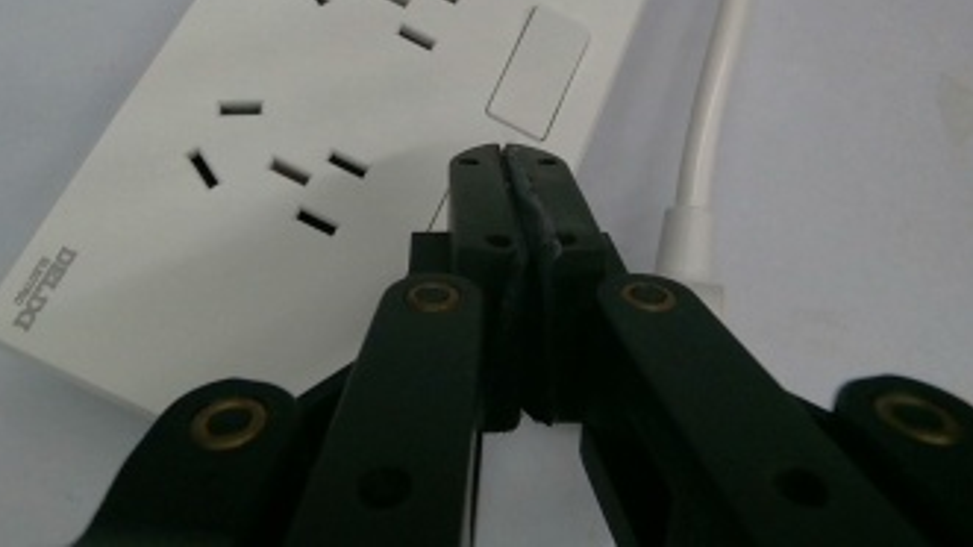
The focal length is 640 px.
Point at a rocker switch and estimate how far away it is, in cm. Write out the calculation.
Position in the image: (539, 72)
Endpoints: (508, 58), (569, 87)
Apparent span = sqrt((569 - 508)**2 + (87 - 58)**2) = 68 px
Actual span ~ 1.5 cm
Depth = focal length * actual span / apparent span = 640 * 1.5 / 68 = 14.1 cm
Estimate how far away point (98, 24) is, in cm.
14.8
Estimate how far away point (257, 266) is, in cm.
11.8
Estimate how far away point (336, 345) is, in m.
0.12
